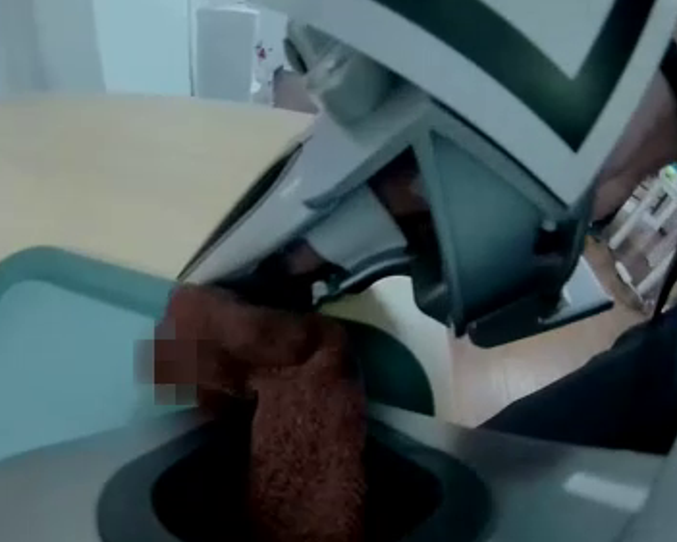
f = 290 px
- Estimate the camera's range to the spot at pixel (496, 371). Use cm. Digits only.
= 120.2
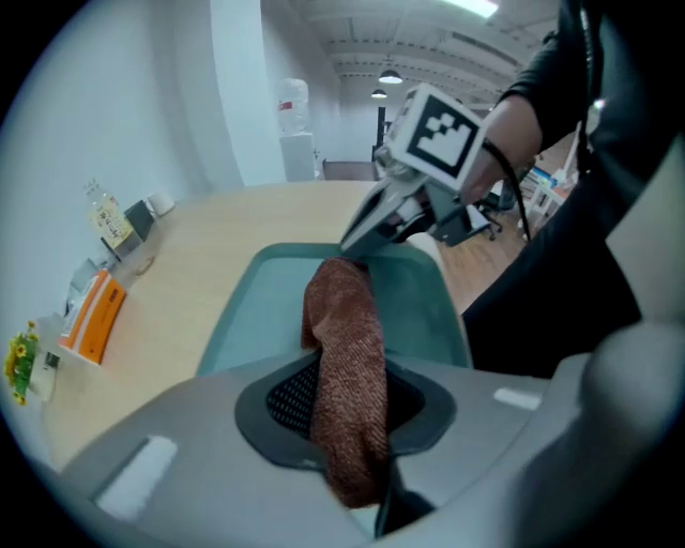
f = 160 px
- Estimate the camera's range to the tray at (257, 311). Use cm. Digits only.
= 16.5
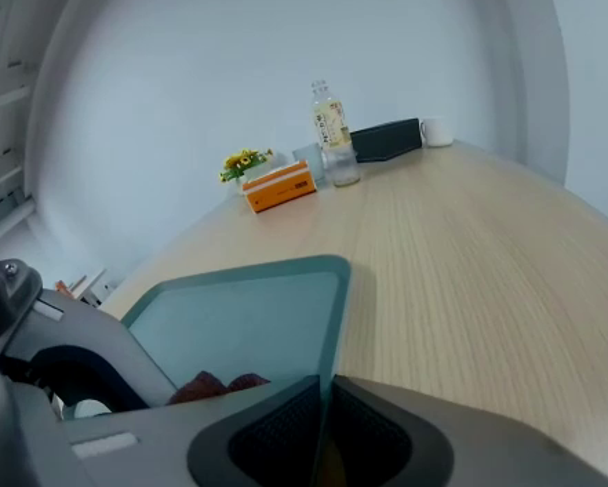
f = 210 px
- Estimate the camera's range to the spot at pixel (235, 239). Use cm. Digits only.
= 40.1
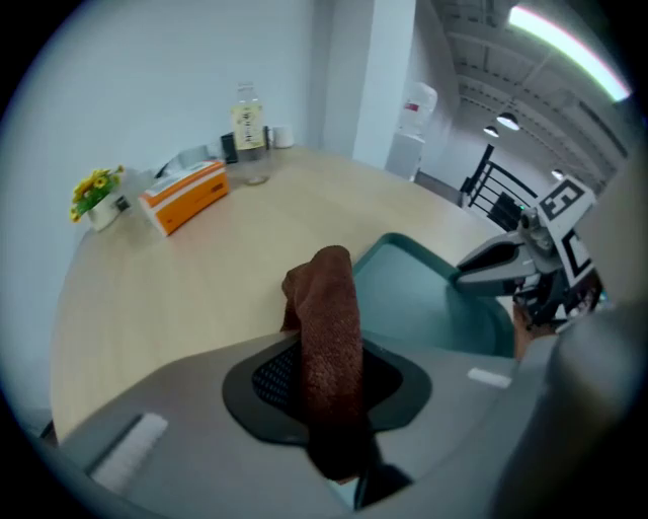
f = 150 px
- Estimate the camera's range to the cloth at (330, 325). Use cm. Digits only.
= 8.1
